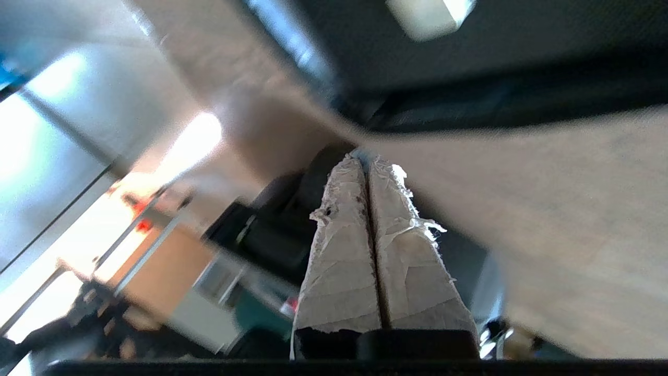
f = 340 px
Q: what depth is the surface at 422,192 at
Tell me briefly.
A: Looking through the camera, the surface at 422,192 is about 51.2 centimetres away.
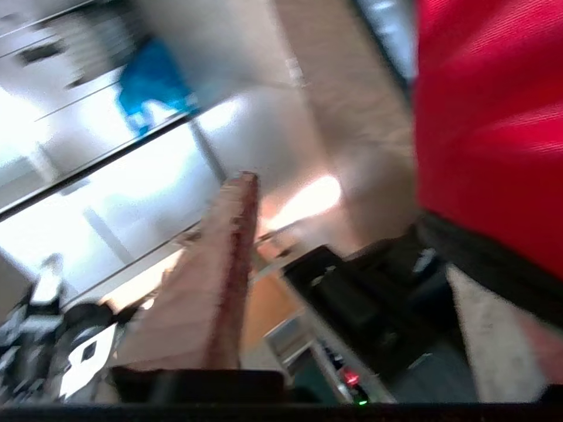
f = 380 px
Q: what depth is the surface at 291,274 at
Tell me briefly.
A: Looking through the camera, the surface at 291,274 is about 54.9 centimetres away.
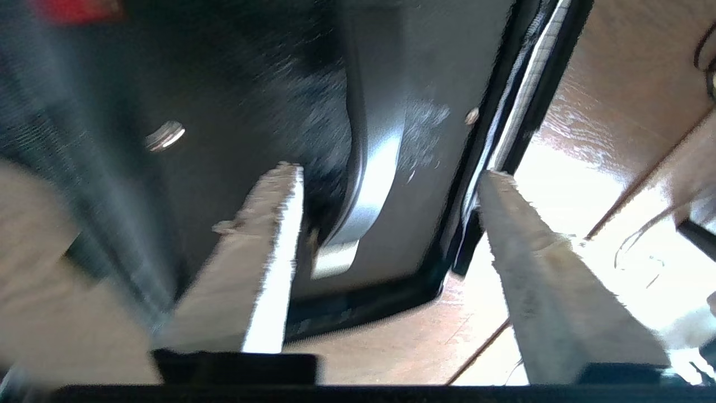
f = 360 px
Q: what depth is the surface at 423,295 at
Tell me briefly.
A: Looking through the camera, the surface at 423,295 is about 29.4 centimetres away.
